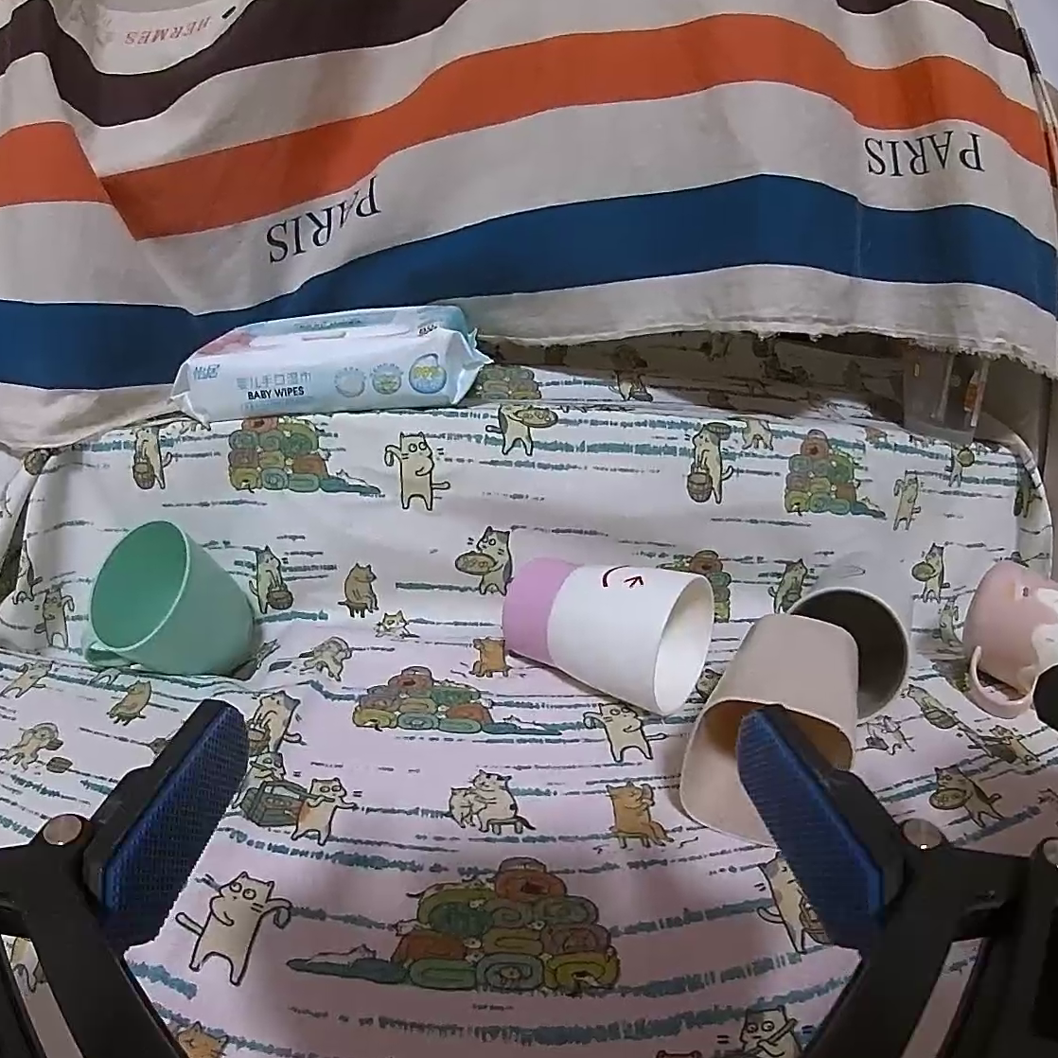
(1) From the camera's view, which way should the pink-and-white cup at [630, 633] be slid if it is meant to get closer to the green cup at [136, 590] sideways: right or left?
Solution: left
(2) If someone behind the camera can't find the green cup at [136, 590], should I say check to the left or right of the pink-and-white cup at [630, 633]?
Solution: left
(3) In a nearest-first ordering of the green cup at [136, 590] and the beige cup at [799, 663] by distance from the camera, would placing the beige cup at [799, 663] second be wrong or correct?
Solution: wrong
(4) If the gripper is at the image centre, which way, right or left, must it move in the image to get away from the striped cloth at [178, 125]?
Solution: right
